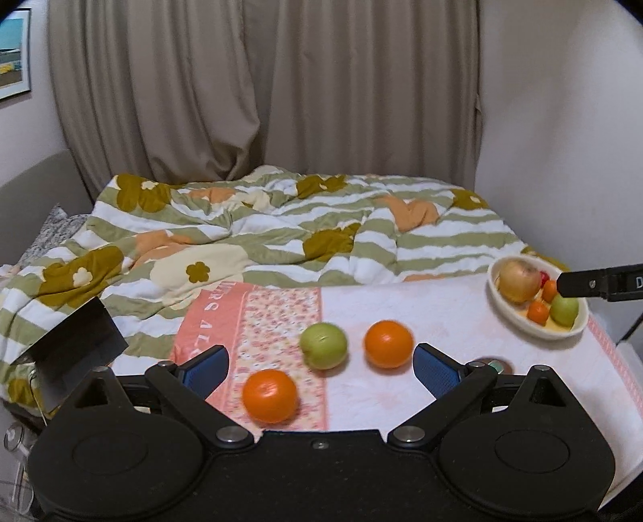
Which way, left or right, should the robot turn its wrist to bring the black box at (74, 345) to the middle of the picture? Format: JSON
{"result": "left"}
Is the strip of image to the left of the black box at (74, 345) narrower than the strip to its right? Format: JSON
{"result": "yes"}
